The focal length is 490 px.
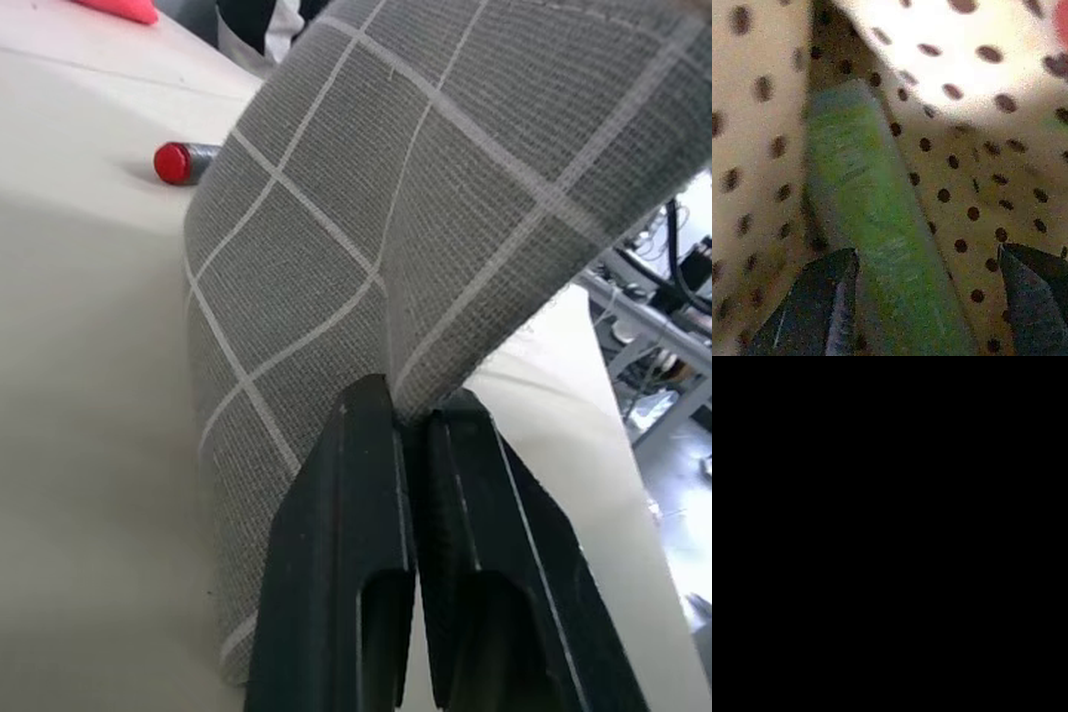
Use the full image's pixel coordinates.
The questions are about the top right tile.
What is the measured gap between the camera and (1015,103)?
0.085 m

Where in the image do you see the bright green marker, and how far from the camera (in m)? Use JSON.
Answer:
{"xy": [891, 261], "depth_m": 0.111}

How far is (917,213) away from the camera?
0.113 meters

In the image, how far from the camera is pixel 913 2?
8.3 cm

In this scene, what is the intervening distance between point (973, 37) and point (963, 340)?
6.9 cm

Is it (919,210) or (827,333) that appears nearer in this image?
(827,333)

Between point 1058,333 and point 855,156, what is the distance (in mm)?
62

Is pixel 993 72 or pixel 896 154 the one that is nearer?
pixel 993 72

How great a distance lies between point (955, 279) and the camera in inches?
4.45

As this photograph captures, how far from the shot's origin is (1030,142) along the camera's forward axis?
3.72 inches

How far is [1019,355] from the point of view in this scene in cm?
8.5

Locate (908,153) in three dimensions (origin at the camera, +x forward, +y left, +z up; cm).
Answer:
(12.3, -0.5, 0.6)

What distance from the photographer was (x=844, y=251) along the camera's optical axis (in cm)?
8.0

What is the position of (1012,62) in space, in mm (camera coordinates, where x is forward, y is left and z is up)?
(78, -20, 18)

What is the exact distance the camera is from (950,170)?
0.123m

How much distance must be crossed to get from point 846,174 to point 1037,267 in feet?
0.167

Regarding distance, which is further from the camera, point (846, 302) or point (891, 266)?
point (891, 266)

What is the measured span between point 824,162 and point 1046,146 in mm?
50
